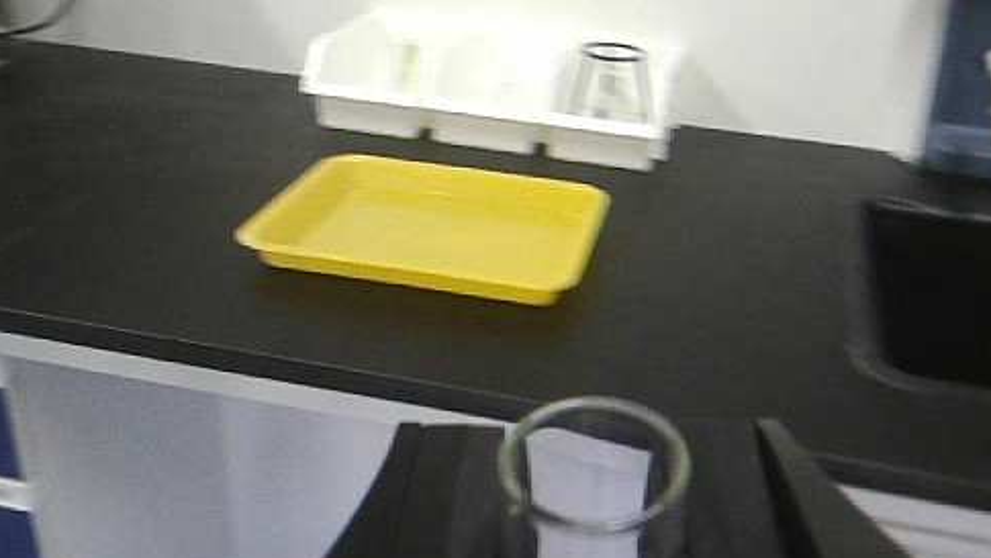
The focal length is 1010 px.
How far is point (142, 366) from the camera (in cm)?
85.7
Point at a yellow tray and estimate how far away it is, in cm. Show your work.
Position in the image: (462, 229)
Edges: (269, 203), (590, 248)
Span in pixels = √((590 - 269)² + (248 - 203)²) = 324 px
Actual span ≈ 33.6 cm
Distance = focal length × actual span / span in pixels = 1010 × 33.6 / 324 = 104.7 cm
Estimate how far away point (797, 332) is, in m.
0.928
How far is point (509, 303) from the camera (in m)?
0.939
